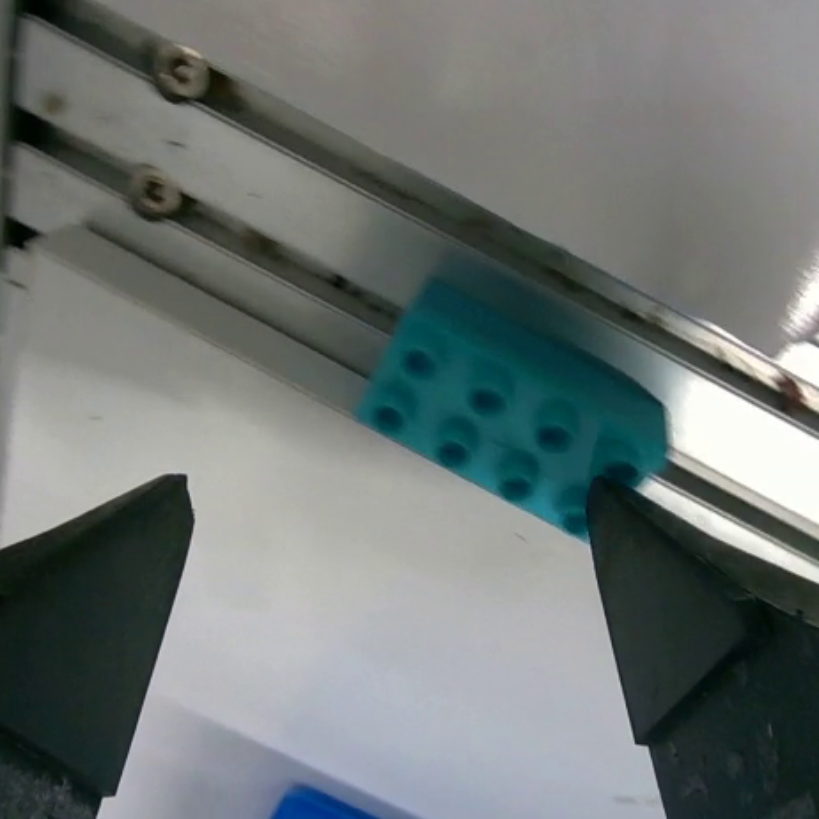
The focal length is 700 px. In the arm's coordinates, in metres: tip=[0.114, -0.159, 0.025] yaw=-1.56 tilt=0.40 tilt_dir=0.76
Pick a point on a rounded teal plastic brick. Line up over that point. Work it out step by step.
Rounded teal plastic brick: pixel (502, 403)
Spot straight below the gripper: (411, 448)
Gap right in the image ≈ 0.021 m
Gap up in the image ≈ 0.019 m
Image right, in the arm's axes = (cos(yaw), sin(yaw)) = (cos(-1.56), sin(-1.56)) = (0.011, -1.000)
Image up, in the arm's axes = (-sin(yaw), cos(yaw)) = (1.000, 0.011)
Move = gap right · image right + gap up · image up = 0.021 · (0.011, -1.000) + 0.019 · (1.000, 0.011) = (0.019, -0.021) m
Goal = tip + move = (0.114, -0.159) + (0.019, -0.021) = (0.133, -0.180) m
Distance to move = √(0.019² + (-0.021)²) = 0.028 m
Already lined up (within 0.02 m)? 0.028 ≥ 0.02, so no
